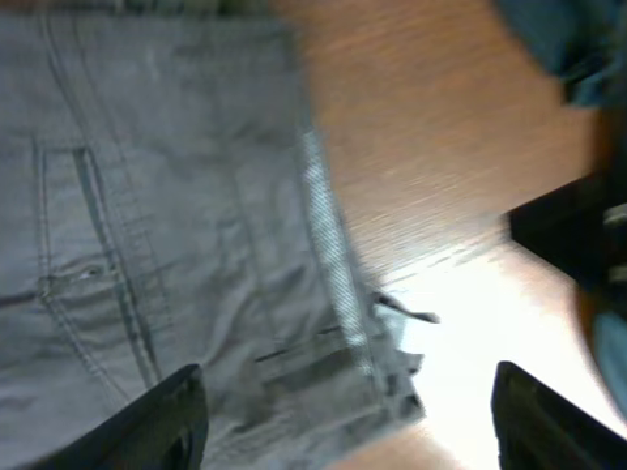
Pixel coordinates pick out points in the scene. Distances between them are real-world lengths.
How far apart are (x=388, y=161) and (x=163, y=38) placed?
0.15m

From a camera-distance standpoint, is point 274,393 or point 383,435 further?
point 383,435

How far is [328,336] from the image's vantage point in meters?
0.28

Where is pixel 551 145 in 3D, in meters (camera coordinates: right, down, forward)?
(0.188, -0.071, 0.317)

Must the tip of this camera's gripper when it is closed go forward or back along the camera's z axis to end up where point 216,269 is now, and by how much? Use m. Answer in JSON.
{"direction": "forward", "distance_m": 0.158}

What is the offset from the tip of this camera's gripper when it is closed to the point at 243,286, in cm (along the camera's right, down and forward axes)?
(-4.9, -0.3, 16.4)

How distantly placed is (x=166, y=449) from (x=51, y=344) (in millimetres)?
188

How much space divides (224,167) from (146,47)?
0.237ft

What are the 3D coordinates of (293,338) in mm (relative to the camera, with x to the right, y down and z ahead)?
(-12, 66, 271)

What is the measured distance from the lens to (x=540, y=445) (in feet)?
0.23

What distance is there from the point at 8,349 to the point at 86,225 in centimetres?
7.3

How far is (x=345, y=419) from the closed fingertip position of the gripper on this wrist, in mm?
212

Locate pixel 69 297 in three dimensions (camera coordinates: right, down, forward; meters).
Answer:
(-0.126, 0.032, 0.232)

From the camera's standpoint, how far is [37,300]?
0.748ft

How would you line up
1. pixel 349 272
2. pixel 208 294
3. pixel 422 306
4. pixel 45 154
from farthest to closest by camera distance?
pixel 422 306, pixel 349 272, pixel 208 294, pixel 45 154

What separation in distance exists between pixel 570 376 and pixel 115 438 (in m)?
0.40

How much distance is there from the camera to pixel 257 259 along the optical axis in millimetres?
259

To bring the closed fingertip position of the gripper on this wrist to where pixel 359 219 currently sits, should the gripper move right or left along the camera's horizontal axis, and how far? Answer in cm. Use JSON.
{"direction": "right", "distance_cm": 2.3}

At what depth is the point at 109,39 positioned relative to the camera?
8.83 inches

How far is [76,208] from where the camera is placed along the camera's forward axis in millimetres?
229

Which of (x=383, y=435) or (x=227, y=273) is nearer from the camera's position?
(x=227, y=273)

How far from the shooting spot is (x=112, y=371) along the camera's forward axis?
242mm

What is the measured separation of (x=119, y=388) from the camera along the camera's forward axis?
24.4 cm

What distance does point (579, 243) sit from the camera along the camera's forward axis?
16.0cm

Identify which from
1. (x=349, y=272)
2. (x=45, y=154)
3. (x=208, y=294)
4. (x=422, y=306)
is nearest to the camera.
(x=45, y=154)

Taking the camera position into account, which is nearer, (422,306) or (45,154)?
(45,154)

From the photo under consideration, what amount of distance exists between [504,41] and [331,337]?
24.4 cm
